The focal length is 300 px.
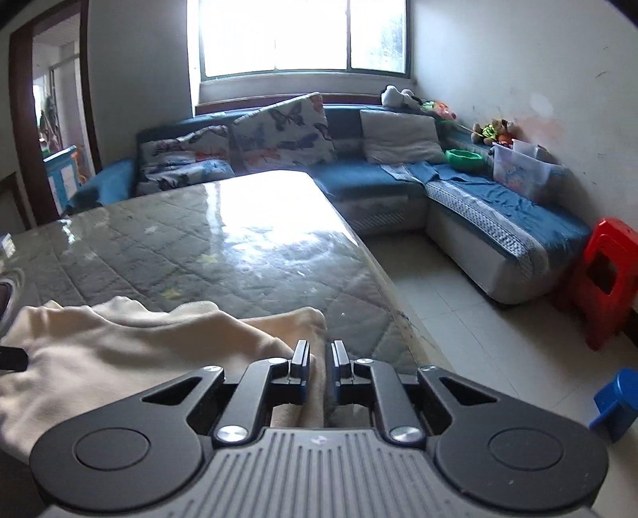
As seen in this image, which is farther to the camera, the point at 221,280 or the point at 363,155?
the point at 363,155

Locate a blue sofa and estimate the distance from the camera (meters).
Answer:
(458, 187), 1.385 meters

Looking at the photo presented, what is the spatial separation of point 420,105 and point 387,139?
21.23 inches

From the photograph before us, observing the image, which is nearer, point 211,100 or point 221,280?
point 221,280

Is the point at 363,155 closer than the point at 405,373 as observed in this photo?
No

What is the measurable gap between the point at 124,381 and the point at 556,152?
6.651 feet

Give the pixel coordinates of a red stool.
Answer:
(606, 275)

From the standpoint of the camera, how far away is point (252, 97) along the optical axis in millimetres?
2018

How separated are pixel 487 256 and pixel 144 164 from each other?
199.2 centimetres

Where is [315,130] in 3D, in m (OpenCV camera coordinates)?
(-0.030, -0.947, 1.747)

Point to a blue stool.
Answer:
[615, 402]

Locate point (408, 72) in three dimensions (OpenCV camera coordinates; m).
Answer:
(0.907, -2.108, 2.410)

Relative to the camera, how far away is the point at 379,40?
219.6 centimetres

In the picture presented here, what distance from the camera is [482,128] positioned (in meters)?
1.783

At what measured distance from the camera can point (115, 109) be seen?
146.4cm

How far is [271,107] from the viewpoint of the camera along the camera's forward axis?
64.63 inches

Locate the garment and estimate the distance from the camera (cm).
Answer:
(131,350), 16.0 cm

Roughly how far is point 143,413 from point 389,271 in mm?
1422

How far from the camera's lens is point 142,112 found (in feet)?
5.100

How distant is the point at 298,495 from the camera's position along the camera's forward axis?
4.1 cm

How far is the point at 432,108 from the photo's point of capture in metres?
2.002
